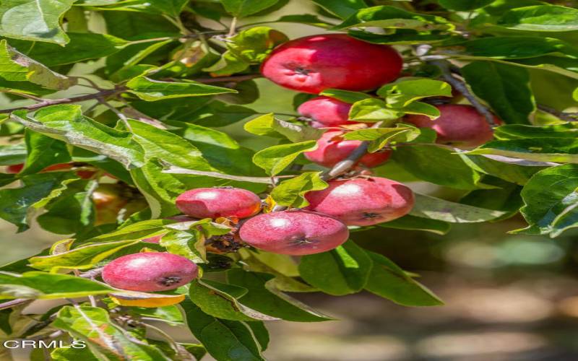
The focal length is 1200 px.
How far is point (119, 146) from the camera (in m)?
0.605
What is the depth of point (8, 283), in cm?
52.2
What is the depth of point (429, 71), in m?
0.702
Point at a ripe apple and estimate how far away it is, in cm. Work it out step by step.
Pixel: (331, 64)
Endpoints: (262, 64), (401, 63)
Size in pixels = sqrt((401 - 262)^2 + (64 - 63)^2) = 139 px
Real size ≈ 7.8 cm
Depth = focal length * real size / size in pixels = 1200 * 7.8 / 139 = 67.3 cm
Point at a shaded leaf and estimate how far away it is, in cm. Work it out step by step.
Pixel: (451, 211)
Endpoints: (413, 206), (502, 215)
Size in pixels = sqrt((502 - 413)^2 + (215 - 206)^2) = 89 px
Real size ≈ 5.1 cm
Depth = focal length * real size / size in pixels = 1200 * 5.1 / 89 = 68.8 cm
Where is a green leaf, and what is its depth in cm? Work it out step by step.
Pixel: (82, 133)
Endpoints: (16, 111), (141, 154)
Size in pixels = sqrt((141 - 16)^2 + (154 - 111)^2) = 132 px
Real size ≈ 6.7 cm
Depth = focal length * real size / size in pixels = 1200 * 6.7 / 132 = 60.9 cm
